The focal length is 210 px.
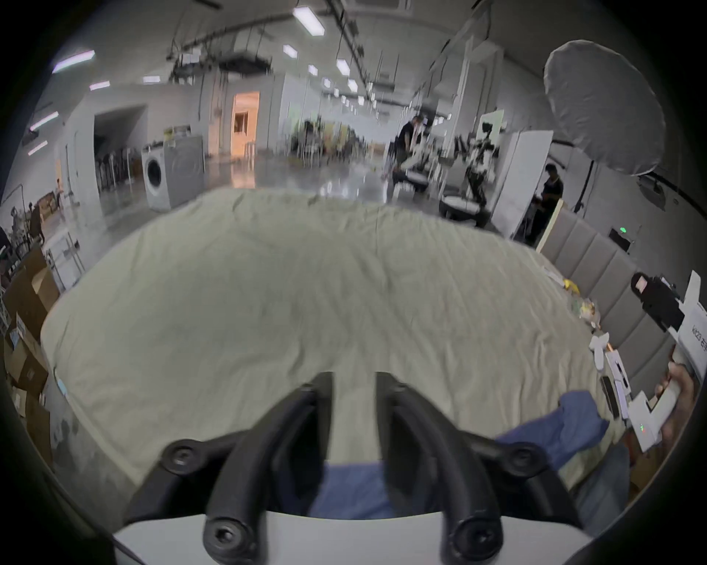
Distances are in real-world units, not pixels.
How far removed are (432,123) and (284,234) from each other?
4007 mm

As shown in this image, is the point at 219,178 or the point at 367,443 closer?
the point at 367,443

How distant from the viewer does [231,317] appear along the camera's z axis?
0.319 m

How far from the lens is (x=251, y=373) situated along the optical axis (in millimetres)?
253

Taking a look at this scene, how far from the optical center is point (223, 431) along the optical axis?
0.181m

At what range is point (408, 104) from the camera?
15.774 feet

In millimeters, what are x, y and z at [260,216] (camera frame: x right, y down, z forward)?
(-319, -228, 651)

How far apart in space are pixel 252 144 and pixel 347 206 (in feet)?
21.047

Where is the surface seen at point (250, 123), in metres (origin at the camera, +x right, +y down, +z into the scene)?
(-3.323, -5.175, 4.951)

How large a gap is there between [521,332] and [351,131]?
278.86 inches

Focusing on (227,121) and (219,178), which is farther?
(227,121)

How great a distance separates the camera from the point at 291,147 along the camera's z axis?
18.016ft

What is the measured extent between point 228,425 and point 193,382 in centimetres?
8.3

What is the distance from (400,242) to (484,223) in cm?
248.2

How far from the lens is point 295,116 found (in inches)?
207.42

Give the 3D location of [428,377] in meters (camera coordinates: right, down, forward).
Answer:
(0.116, 0.148, 0.294)

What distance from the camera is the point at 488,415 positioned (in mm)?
245

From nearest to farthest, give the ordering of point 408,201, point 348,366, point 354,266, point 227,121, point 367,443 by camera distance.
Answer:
point 367,443 < point 348,366 < point 354,266 < point 408,201 < point 227,121

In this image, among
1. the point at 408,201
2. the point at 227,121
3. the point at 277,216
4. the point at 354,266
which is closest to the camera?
the point at 354,266

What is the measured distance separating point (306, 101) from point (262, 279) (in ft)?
24.846

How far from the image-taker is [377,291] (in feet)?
1.434

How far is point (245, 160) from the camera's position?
15.397ft

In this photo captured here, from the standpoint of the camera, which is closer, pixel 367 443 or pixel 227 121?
pixel 367 443
